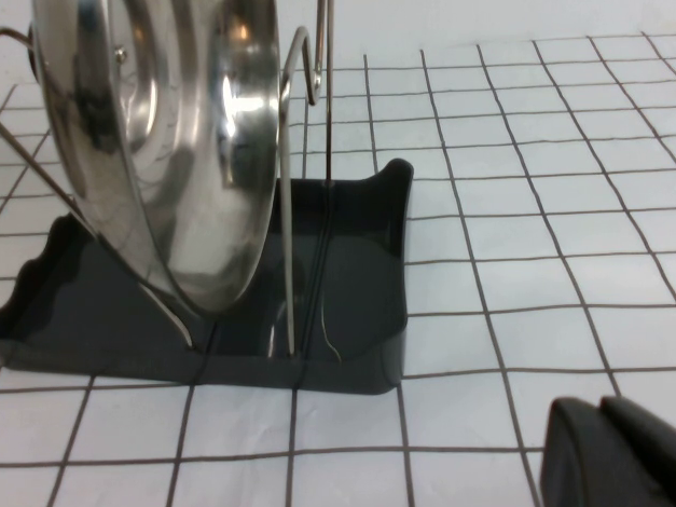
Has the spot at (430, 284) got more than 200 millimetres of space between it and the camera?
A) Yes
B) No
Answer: A
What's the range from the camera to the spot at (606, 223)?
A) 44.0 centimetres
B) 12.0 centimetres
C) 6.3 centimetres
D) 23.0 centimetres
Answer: A
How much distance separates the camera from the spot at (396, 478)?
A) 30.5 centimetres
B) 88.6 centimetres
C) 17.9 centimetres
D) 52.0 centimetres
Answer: A
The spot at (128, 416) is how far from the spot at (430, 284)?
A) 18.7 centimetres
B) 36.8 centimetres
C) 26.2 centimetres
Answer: A
